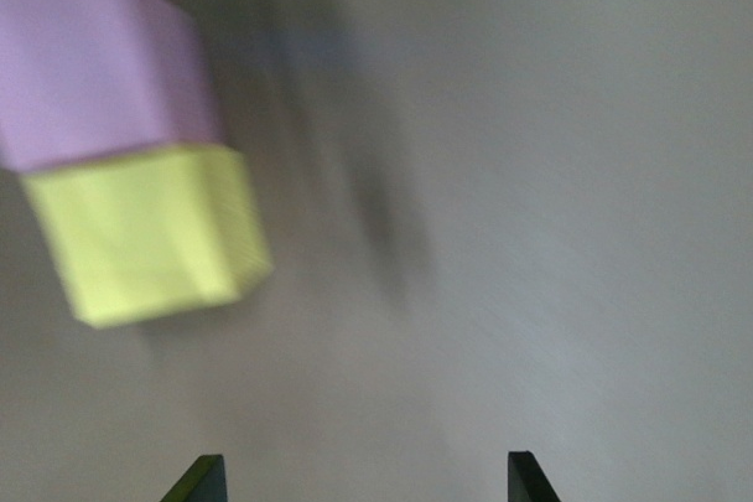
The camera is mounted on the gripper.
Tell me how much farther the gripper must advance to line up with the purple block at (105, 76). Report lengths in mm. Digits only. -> 22
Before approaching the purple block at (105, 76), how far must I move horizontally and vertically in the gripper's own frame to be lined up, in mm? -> 94 to the left, 132 up
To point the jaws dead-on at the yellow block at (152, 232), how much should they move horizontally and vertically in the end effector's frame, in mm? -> 80 to the left, 77 up
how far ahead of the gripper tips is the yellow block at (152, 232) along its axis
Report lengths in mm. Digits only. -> 23
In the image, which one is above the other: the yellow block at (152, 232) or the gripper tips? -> the yellow block at (152, 232)
